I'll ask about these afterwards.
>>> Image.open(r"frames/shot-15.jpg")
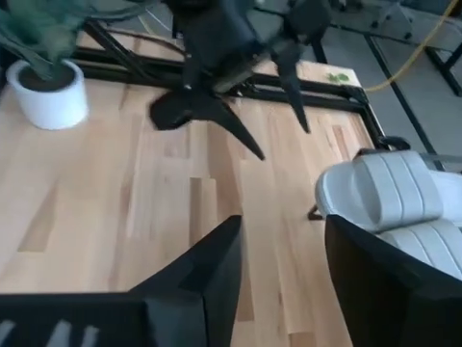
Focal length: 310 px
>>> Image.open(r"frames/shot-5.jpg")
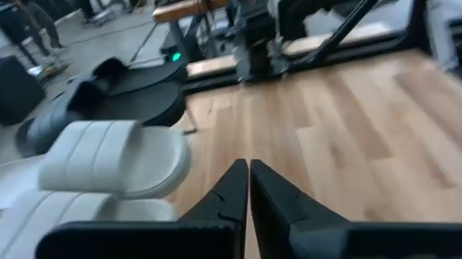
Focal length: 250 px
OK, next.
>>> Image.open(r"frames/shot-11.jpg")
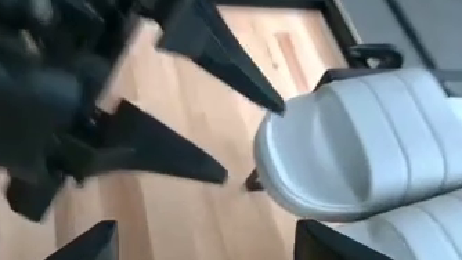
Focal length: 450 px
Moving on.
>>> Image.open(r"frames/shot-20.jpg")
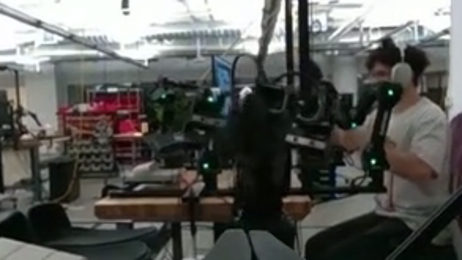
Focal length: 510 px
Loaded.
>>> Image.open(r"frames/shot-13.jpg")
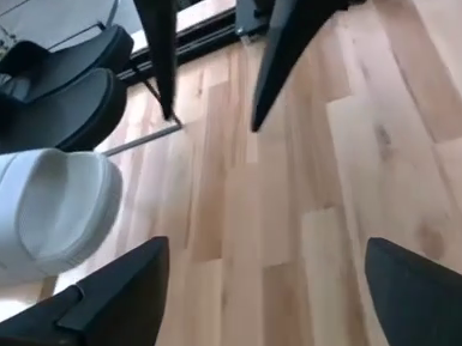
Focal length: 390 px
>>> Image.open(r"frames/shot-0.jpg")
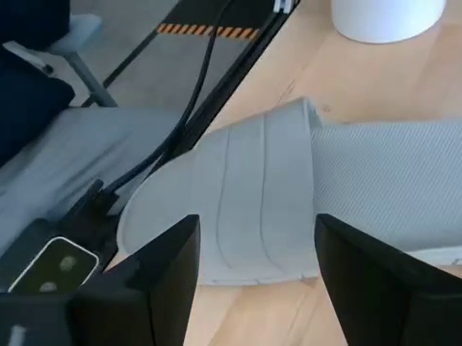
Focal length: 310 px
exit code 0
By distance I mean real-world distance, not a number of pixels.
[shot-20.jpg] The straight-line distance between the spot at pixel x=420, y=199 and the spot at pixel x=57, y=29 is 4008 mm.
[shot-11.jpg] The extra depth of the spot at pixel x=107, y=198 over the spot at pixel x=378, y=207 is 136 mm.
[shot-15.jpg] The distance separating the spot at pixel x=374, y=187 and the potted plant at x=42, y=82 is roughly 503 mm.
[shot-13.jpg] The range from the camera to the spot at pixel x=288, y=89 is 523 mm.
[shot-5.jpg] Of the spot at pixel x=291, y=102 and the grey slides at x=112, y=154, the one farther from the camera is the spot at pixel x=291, y=102.
